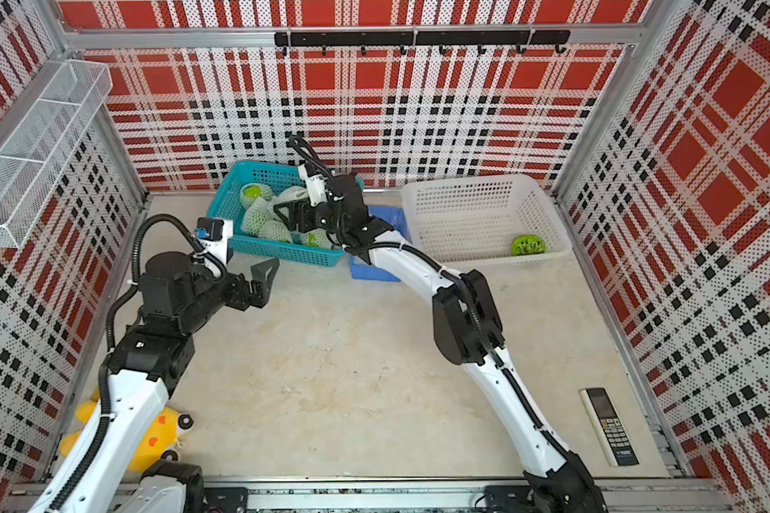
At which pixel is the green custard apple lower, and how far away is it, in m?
(522, 244), 1.030 m
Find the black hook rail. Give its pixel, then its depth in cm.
(289, 39), 89.7 cm
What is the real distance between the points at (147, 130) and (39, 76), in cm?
28.8
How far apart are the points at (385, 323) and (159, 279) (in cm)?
57.0
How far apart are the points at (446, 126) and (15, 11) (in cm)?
93.3
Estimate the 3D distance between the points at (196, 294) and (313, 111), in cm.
61.5
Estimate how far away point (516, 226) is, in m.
1.141
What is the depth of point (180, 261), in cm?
57.8
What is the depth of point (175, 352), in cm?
55.2
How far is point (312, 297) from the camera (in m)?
1.034
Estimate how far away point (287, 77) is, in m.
1.012
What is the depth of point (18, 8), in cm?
81.2
